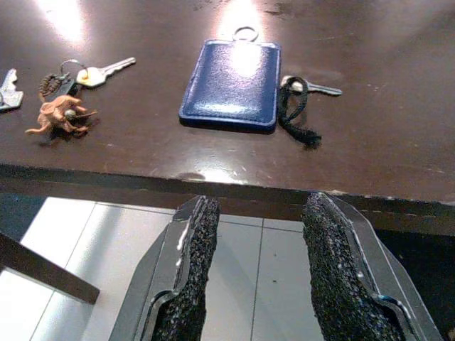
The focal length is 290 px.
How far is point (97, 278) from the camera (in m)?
0.819
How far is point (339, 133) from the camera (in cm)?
20.6
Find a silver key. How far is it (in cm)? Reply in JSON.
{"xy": [97, 76], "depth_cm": 23.7}
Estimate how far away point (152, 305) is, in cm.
6.2
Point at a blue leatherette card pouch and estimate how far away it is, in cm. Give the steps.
Location: (231, 91)
Edge pixels: (190, 80), (277, 87)
Size in pixels = √((277 − 190)² + (87 − 80)²) = 87 px
Real size ≈ 6.8 cm
Depth = focal length × real size / size in pixels = 290 × 6.8 / 87 = 22.7 cm
